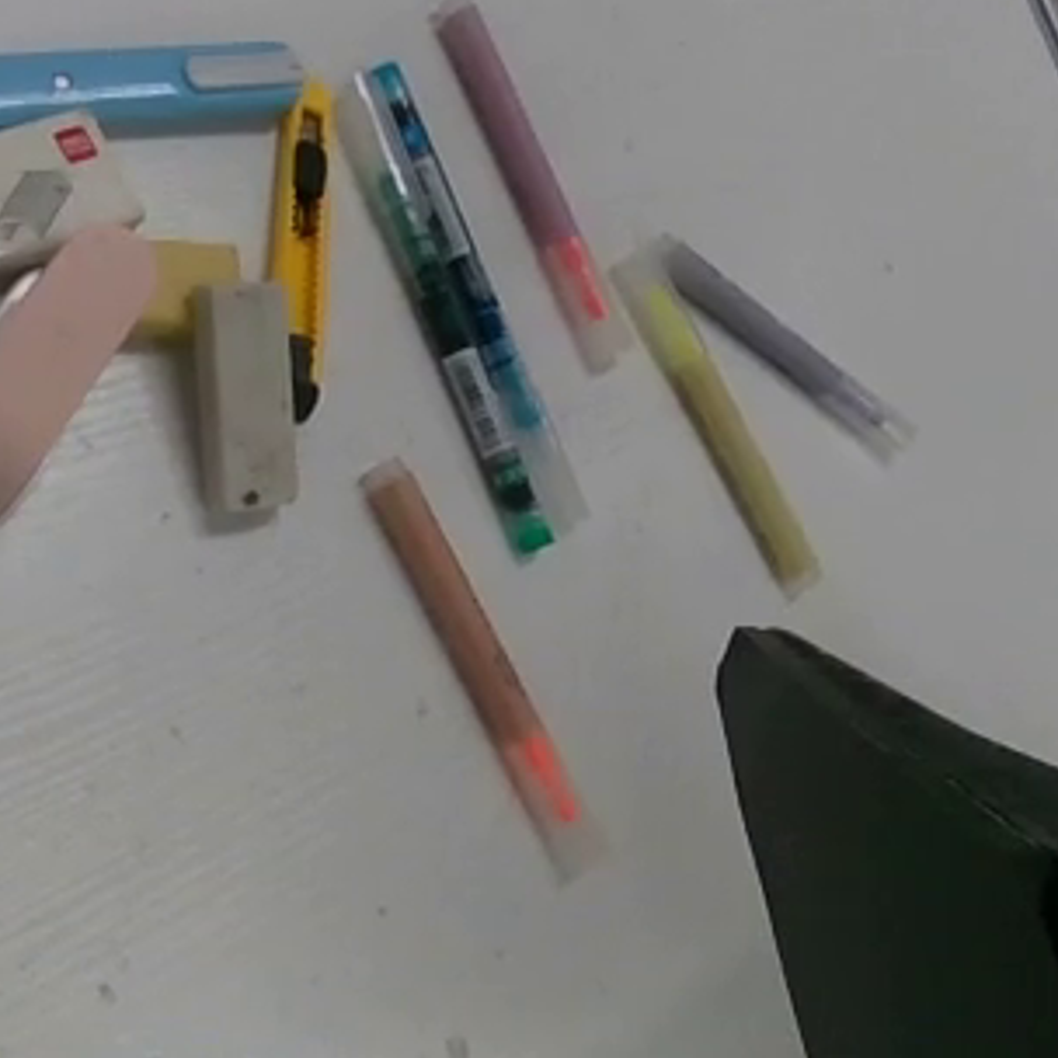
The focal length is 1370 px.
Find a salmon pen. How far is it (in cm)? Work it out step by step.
Pixel: (471, 662)
Opposite edges: (379, 466), (583, 863)
Size in the image = sqrt((583 - 379)^2 + (863 - 466)^2) = 446 px
Real size ≈ 11.9 cm
Distance from the camera = focal length * real size / size in the image = 1370 * 11.9 / 446 = 36.6 cm
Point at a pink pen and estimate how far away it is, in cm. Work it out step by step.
Pixel: (523, 175)
Opposite edges: (449, 2), (611, 360)
Size in the image = sqrt((611 - 449)^2 + (360 - 2)^2) = 393 px
Real size ≈ 11.7 cm
Distance from the camera = focal length * real size / size in the image = 1370 * 11.7 / 393 = 40.8 cm
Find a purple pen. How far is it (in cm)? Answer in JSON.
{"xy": [777, 342], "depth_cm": 44.4}
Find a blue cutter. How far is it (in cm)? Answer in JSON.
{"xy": [29, 92], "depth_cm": 32.4}
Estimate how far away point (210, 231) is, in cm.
35.2
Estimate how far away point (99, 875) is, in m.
0.30
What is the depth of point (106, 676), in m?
0.31
